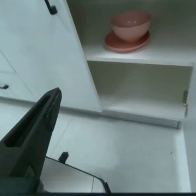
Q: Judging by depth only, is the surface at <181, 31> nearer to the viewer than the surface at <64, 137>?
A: yes
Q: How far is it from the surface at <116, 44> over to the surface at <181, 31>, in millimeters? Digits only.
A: 233
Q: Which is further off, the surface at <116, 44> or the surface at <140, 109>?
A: surface at <140, 109>
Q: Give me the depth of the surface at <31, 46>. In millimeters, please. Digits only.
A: 683
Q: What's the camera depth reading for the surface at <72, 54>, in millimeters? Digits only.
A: 631
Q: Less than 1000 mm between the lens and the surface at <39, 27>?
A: yes
